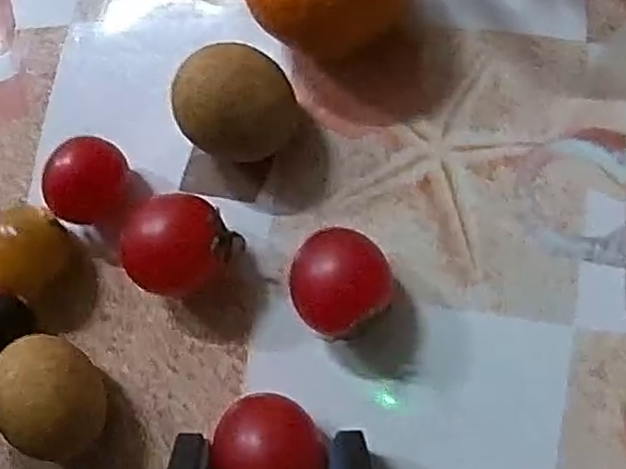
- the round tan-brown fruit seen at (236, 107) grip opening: 2.6 cm
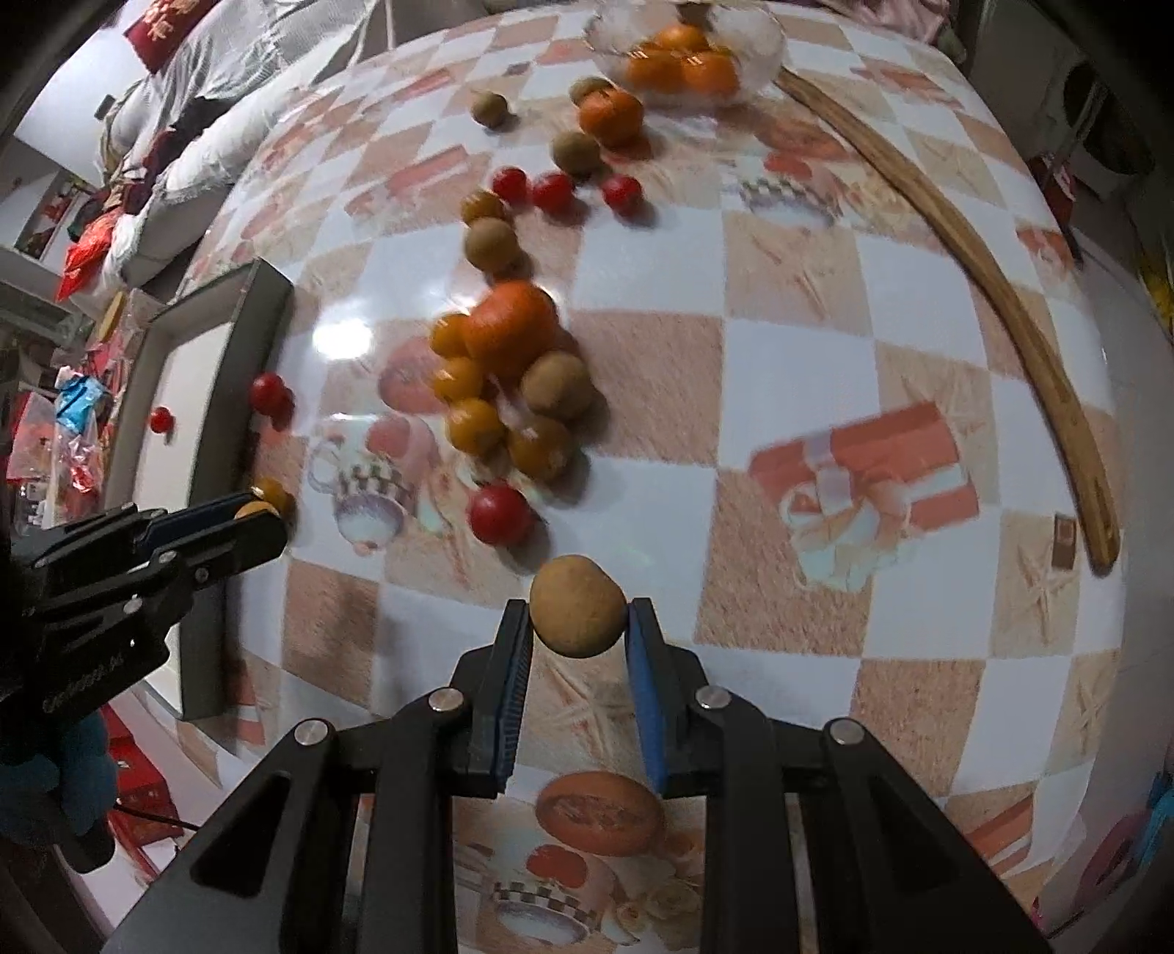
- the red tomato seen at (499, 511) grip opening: 2.4 cm
